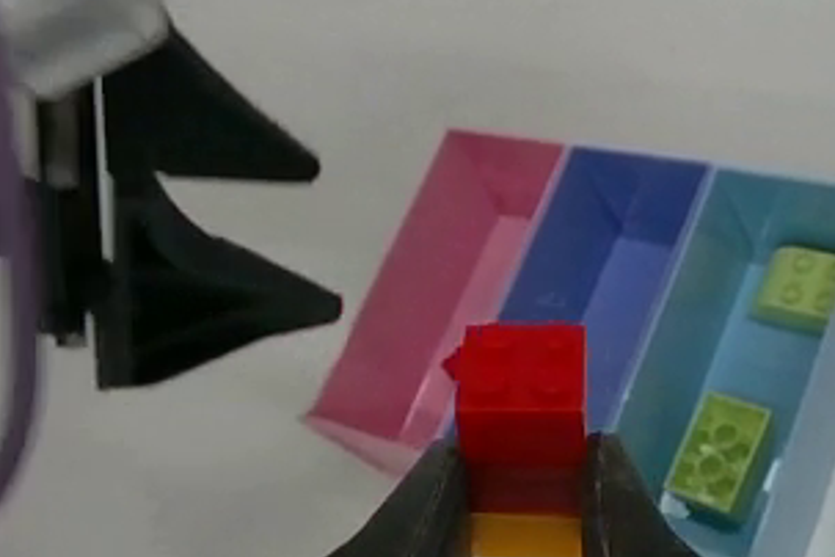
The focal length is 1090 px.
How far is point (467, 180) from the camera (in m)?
0.567
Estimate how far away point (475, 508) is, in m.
0.144
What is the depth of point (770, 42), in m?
0.590
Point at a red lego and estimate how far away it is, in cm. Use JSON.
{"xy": [519, 376], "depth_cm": 13.7}
